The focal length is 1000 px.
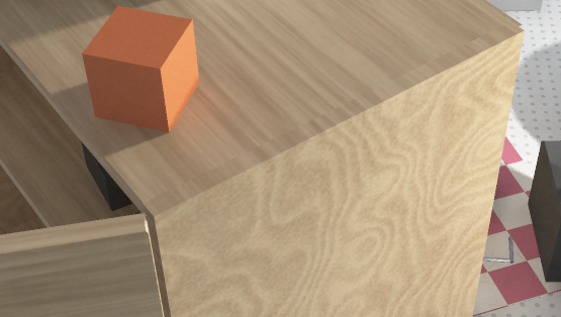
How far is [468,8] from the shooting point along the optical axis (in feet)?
1.96

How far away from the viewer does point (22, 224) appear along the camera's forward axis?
953 millimetres

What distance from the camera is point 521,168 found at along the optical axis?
100.6 cm

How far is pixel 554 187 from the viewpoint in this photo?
2.842 feet

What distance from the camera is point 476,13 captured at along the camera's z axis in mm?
594

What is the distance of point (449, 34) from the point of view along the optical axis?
58.0cm

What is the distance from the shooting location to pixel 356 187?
1.872 ft

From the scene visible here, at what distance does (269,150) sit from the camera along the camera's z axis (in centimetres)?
51.3

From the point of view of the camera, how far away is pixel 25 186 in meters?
0.74
